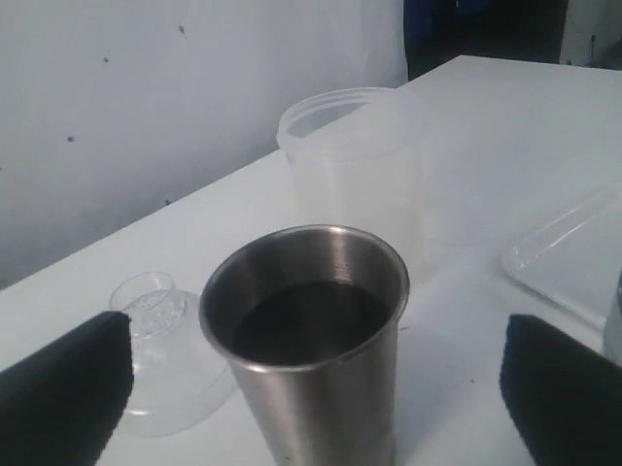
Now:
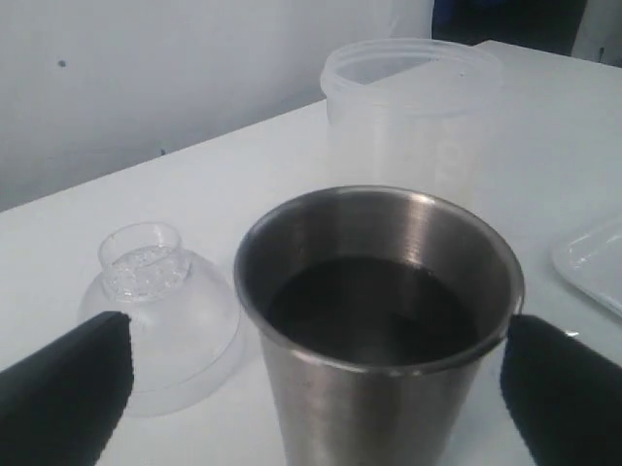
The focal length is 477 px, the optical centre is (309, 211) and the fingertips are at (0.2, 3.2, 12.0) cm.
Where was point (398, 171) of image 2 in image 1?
[350, 205]
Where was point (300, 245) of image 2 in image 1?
[254, 282]
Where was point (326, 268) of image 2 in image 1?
[279, 297]
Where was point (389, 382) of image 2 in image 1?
[318, 373]
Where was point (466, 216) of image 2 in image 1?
[369, 238]
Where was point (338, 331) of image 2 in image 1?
[295, 345]
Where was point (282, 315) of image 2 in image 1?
[249, 339]
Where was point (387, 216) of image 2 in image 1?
[316, 248]
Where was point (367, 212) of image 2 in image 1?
[300, 247]
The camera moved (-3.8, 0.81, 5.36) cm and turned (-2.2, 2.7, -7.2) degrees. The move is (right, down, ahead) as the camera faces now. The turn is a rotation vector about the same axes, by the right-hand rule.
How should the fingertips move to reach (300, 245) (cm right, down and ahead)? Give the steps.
Match in image 1: (254, 282)
Lens distortion: small
With the camera's turn undone = (254, 282) rotated by (2.2, -2.7, 7.2) degrees = (224, 255)
Parallax in x = 224 − 300 = -76 px
Pixels from centre = 224 − 309 = -85 px
Depth = (focal length × move right − pixels from centre × move ahead) / parallax = (477 × (-3.8) − (-85) × 5.36) / (-76) = (-1812.6 − (-455.6)) / (-76) = -1357 / (-76) = 17.9 cm
Right of the camera = (x − centre x) × depth / focal length = (300 − 309) × 17.9 / 477 = -0.3 cm
Down from the camera = (y − centre y) × depth / focal length = (245 − 211) × 17.9 / 477 = 1.3 cm
Offset = (right, down, depth) − fingertips = (-0.3, 1.3, 17.9) − (0.2, 3.2, 12.0) = (-0.5, -1.9, 5.9) cm
If I closed now, would that point be between the fingertips? no
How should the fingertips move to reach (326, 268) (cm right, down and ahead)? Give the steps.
Match in image 1: (279, 297)
Lens distortion: small
With the camera's turn undone = (279, 297) rotated by (2.2, -2.7, 7.2) degrees = (247, 273)
Parallax in x = 247 − 326 = -79 px
Pixels from centre = 247 − 309 = -62 px
Depth = (focal length × move right − pixels from centre × move ahead) / parallax = (477 × (-3.8) − (-62) × 5.36) / (-79) = (-1812.6 − (-332.32)) / (-79) = -1480.28 / (-79) = 18.7 cm
Right of the camera = (x − centre x) × depth / focal length = (326 − 309) × 18.7 / 477 = 0.7 cm
Down from the camera = (y − centre y) × depth / focal length = (268 − 211) × 18.7 / 477 = 2.2 cm
Offset = (right, down, depth) − fingertips = (0.7, 2.2, 18.7) − (0.2, 3.2, 12.0) = (0.5, -1.0, 6.7) cm
If I closed now, would that point be between the fingertips? no
